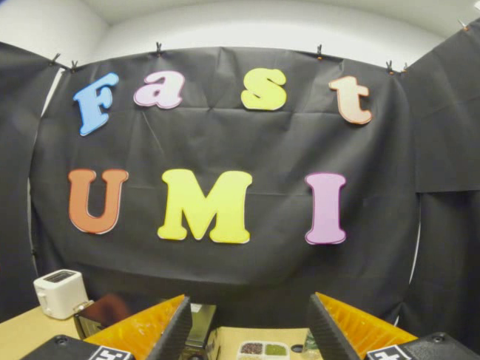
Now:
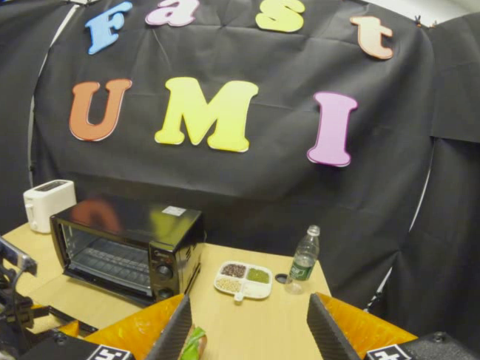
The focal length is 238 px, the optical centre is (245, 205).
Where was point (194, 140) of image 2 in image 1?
[197, 235]
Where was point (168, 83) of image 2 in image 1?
[164, 175]
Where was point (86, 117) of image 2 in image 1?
[85, 208]
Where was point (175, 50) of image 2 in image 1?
[167, 137]
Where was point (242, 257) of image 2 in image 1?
[257, 336]
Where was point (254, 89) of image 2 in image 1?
[248, 178]
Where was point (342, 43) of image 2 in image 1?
[325, 115]
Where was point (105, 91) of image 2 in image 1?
[102, 181]
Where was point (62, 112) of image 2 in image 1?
[60, 199]
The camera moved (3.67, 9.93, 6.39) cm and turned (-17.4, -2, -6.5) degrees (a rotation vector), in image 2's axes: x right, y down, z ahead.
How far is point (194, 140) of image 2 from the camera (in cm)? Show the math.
Match in image 1: (197, 235)
Lens distortion: too large to triangulate
Depth by eye ~ 82.8 cm
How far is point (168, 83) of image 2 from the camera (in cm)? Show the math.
Match in image 1: (164, 175)
Lens distortion: too large to triangulate
Depth by eye ~ 75.5 cm
